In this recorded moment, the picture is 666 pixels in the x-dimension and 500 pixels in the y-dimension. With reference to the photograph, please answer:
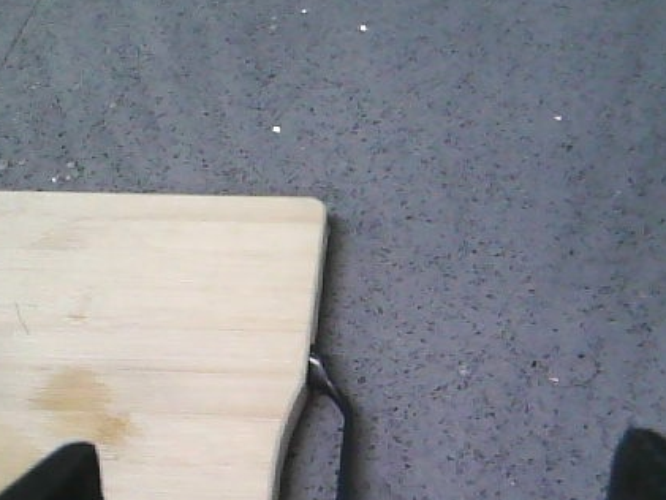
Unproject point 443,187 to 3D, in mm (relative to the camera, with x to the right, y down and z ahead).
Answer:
(57, -32, 395)

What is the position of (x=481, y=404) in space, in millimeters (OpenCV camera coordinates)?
(61, 64, 315)

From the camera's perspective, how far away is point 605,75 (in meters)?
0.441

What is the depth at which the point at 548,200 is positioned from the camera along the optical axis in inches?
15.11

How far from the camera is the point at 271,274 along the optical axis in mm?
344

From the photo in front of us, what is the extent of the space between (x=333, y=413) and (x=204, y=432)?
0.175 feet

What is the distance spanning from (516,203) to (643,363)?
0.102 meters

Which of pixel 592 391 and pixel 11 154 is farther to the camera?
pixel 11 154

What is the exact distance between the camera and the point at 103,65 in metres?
0.479

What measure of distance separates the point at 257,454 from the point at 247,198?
13.3 centimetres

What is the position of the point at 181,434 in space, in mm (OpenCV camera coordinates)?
(-58, 71, 298)

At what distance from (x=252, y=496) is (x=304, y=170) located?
186 mm

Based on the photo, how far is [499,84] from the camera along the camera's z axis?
0.443 metres

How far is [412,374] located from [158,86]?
0.242 m

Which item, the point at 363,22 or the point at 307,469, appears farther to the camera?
the point at 363,22

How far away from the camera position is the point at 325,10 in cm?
49.9

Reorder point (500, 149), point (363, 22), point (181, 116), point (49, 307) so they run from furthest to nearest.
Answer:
1. point (363, 22)
2. point (181, 116)
3. point (500, 149)
4. point (49, 307)

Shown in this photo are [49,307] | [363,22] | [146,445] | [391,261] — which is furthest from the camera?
[363,22]

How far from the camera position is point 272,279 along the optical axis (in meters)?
0.342

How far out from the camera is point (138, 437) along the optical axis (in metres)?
0.299

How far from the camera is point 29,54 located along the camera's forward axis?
0.489 meters

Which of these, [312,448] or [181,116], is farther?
[181,116]

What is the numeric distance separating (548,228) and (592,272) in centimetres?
3.2
